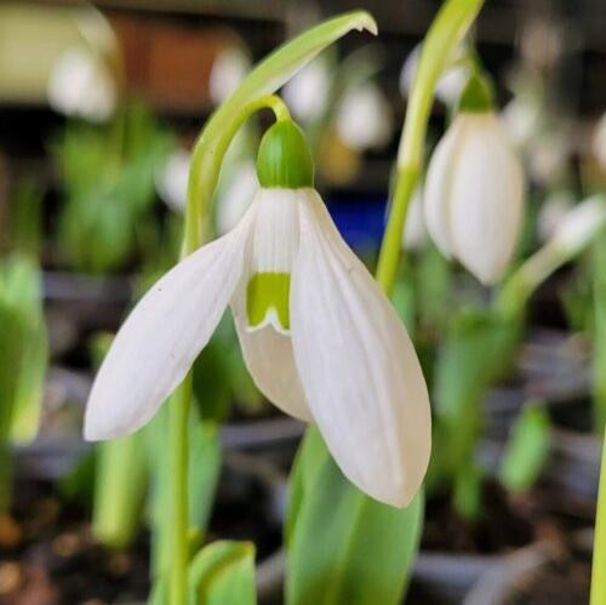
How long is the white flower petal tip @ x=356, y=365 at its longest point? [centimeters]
approx. 2.6 cm
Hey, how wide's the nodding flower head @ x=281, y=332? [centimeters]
approx. 2.6 cm
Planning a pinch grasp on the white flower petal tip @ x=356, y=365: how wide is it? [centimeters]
approx. 0.9 cm
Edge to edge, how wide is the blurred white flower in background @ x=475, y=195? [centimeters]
approx. 1.1 cm
